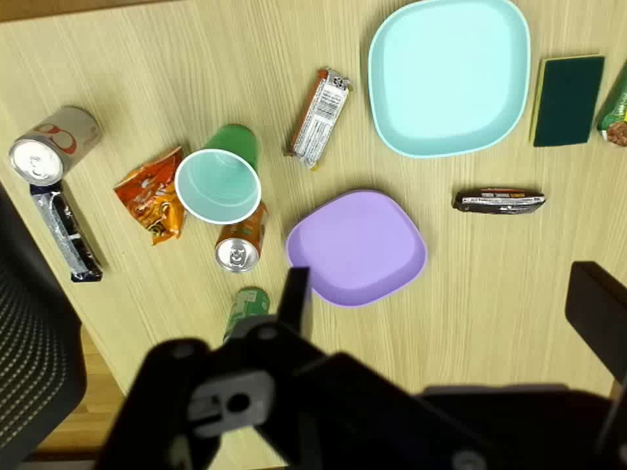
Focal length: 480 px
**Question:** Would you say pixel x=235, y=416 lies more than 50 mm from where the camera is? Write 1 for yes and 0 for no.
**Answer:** 1

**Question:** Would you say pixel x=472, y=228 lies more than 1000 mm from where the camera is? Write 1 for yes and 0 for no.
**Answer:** 0

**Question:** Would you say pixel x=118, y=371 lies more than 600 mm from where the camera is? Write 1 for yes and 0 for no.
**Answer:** 1

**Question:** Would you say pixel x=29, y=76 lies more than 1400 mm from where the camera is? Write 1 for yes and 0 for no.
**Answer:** 0

